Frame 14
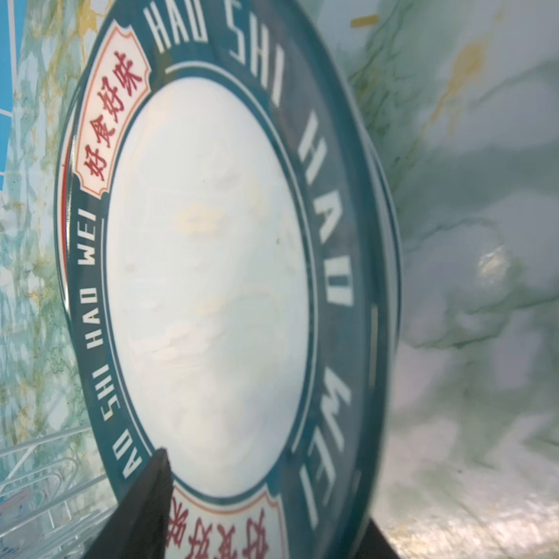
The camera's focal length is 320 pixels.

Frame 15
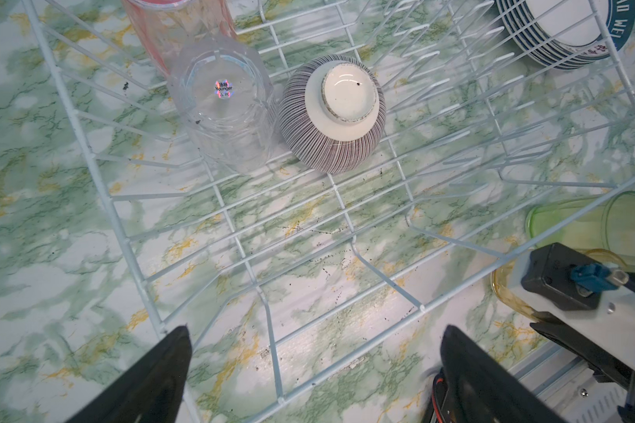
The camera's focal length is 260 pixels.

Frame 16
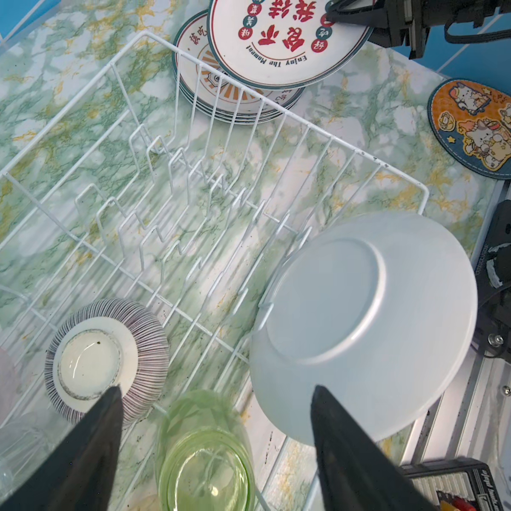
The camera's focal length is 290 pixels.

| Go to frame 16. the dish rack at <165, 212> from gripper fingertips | 11 inches |
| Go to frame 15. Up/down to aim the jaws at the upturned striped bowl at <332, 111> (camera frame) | up |
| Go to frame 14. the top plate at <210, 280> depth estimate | 6 inches |
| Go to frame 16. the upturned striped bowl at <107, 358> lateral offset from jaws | left 3 inches |
